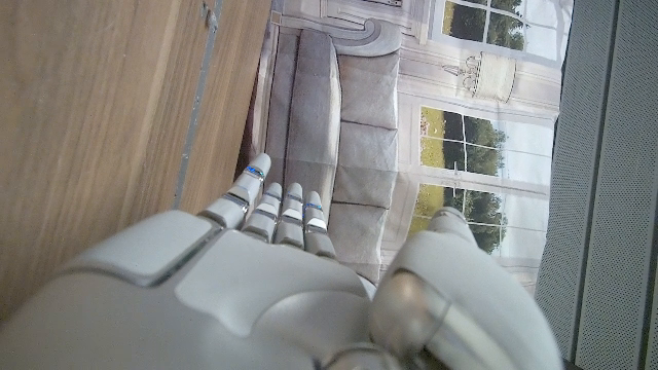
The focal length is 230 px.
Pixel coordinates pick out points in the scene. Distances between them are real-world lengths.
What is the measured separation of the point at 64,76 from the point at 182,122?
13.5 centimetres

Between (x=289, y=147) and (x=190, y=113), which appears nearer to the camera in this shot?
(x=190, y=113)

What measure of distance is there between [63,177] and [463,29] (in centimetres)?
82.0

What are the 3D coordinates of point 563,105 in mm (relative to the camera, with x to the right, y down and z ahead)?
(1294, -452, 1275)

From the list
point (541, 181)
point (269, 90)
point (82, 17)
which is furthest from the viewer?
point (541, 181)

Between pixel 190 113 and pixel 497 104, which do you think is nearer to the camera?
pixel 190 113

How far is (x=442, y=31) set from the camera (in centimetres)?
61.8

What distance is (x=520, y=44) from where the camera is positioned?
0.652 m

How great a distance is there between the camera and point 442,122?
2.004 feet

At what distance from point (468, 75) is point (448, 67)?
2.46 inches

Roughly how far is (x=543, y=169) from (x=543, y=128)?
108 mm

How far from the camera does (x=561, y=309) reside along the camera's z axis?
1131 millimetres

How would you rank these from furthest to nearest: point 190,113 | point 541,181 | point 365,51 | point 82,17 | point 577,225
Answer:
point 577,225 → point 541,181 → point 365,51 → point 190,113 → point 82,17

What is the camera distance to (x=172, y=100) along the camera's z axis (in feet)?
0.733

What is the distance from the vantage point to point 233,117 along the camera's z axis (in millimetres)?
432

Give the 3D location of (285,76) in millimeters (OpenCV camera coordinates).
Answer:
(-113, -260, 552)

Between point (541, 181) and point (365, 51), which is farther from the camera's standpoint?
point (541, 181)

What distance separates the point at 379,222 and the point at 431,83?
0.376m

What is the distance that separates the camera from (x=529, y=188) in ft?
2.086

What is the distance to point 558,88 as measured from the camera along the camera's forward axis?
0.672m

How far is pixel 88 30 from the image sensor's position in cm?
12.9

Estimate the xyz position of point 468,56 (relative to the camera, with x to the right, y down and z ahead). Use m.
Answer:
(0.377, -0.351, 0.633)

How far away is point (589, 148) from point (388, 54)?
50.64 inches
